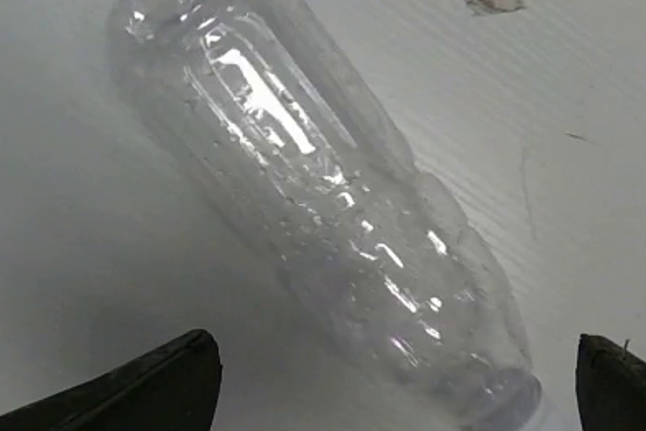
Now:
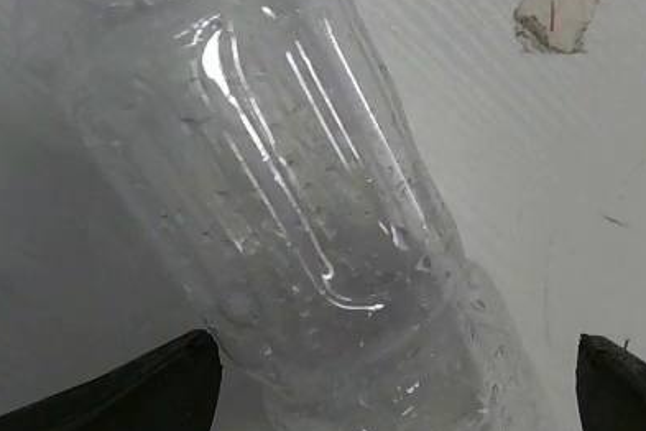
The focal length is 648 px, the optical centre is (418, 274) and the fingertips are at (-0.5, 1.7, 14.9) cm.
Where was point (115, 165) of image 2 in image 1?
[171, 136]
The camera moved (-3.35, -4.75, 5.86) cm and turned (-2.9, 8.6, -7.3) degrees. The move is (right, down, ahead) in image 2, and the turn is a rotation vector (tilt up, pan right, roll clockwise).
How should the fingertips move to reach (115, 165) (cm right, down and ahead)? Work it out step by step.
Same point in image 1: (171, 136)
Lens distortion: small
Without the rotation = (171, 136) rotated by (2.9, -8.6, 7.3) degrees = (72, 51)
Disparity in y = 51 - 165 = -114 px
Pixels from centre = 51 - 274 = -223 px
Depth = (focal length * move down - pixels from centre * move ahead) / disparity = (648 * (-4.75) - (-223) * 5.86) / (-114) = (-3078 - (-1306.78)) / (-114) = -1771.22 / (-114) = 15.5 cm
Right of the camera = (x - centre x) * depth / focal length = (115 - 418) * 15.5 / 648 = -7.2 cm
Down from the camera = (y - centre y) * depth / focal length = (165 - 274) * 15.5 / 648 = -2.6 cm
Offset = (right, down, depth) - fingertips = (-7.2, -2.6, 15.5) - (-0.5, 1.7, 14.9) = (-6.7, -4.3, 0.6) cm
Is that point where the fingertips would close? no
